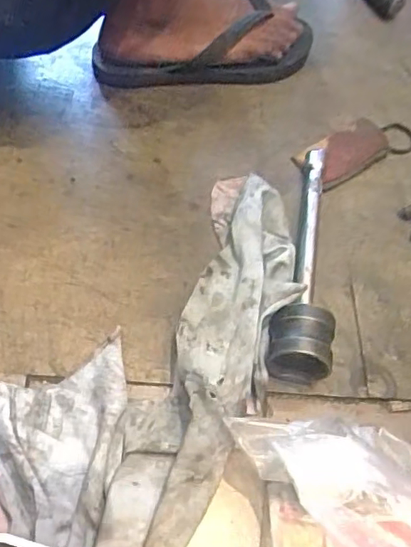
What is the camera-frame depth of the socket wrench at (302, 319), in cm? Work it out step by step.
Edge pixels: (317, 146), (296, 385)
Physical size across the view ≈ 21.7 cm
Size in pixels = √((317 − 296)² + (385 − 146)²) = 240 px
Focal length ≈ 550 px
Depth = focal length × physical size ÷ size in pixels = 550 × 21.7 ÷ 240 = 49.7 cm
